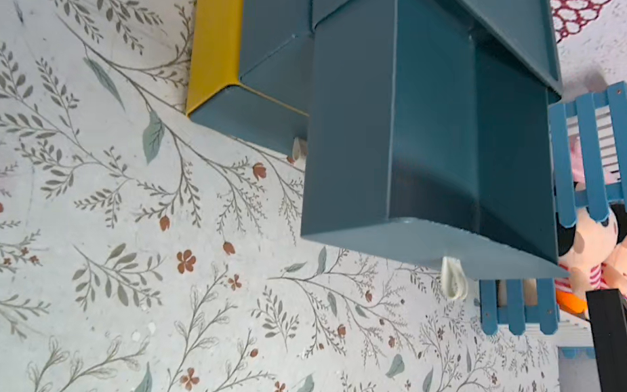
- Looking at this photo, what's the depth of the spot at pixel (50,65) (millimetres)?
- In camera coordinates, the spot at pixel (50,65) has a depth of 306 mm.
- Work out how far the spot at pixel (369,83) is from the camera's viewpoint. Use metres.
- Looking through the camera, the spot at pixel (369,83) is about 0.220 m away.
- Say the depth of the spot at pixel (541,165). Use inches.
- In camera coordinates, the spot at pixel (541,165) has a depth of 12.9 in.
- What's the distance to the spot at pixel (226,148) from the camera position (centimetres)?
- The camera is separated from the spot at pixel (226,148) by 38.2 cm.
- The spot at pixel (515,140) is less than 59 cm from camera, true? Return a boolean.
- true
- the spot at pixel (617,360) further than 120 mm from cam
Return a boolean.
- true
